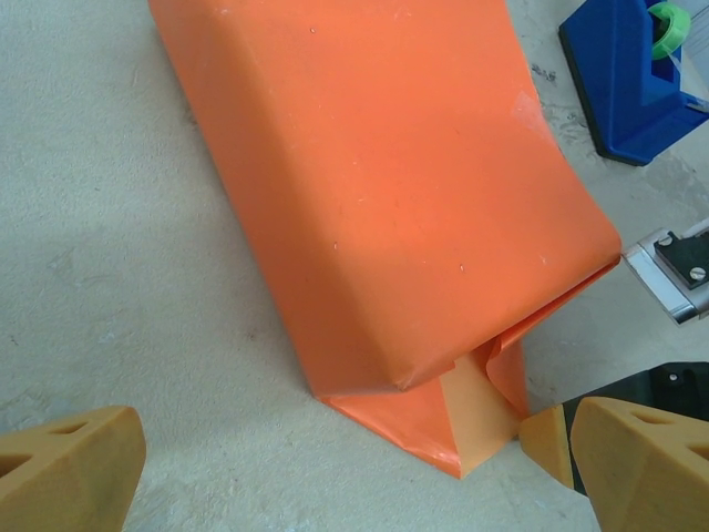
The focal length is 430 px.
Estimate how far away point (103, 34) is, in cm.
21.4
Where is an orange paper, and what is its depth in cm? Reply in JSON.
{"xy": [419, 221], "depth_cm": 15.8}
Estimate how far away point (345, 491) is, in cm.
18.6
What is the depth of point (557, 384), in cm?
25.9
